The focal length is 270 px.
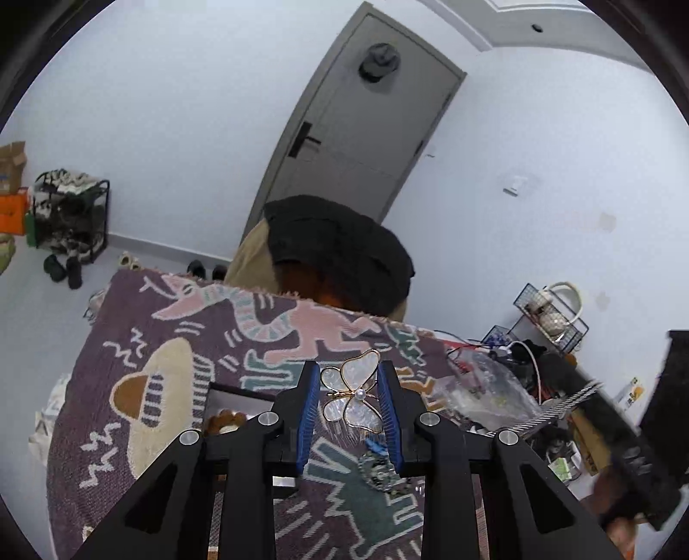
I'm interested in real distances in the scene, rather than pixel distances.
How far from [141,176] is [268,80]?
95.3cm

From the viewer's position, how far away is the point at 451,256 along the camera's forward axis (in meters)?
1.270

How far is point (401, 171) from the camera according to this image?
1678 millimetres

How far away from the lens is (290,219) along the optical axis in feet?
2.173

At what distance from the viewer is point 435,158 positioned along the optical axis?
1482 mm

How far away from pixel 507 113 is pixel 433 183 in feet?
2.195

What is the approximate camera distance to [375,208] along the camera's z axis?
1.816m

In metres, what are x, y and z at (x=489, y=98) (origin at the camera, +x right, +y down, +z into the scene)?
(0.867, -1.223, 1.081)

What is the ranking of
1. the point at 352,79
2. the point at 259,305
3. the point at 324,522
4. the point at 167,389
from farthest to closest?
1. the point at 352,79
2. the point at 259,305
3. the point at 167,389
4. the point at 324,522

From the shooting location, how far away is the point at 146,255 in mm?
1429

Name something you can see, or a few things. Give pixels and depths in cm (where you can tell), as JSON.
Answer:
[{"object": "butterfly pendant", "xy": [351, 398]}, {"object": "open box", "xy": [234, 405], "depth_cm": 29.0}, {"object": "counter", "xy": [172, 327], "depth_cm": 35.4}]

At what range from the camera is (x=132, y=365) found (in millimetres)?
265

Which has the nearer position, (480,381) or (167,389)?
(167,389)

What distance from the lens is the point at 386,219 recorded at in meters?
1.845

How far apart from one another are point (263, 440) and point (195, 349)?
350 mm

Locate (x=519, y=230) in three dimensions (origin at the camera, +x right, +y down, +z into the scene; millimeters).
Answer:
(744, -297, 940)

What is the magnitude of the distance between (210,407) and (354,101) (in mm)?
1684

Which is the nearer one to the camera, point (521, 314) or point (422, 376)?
point (422, 376)
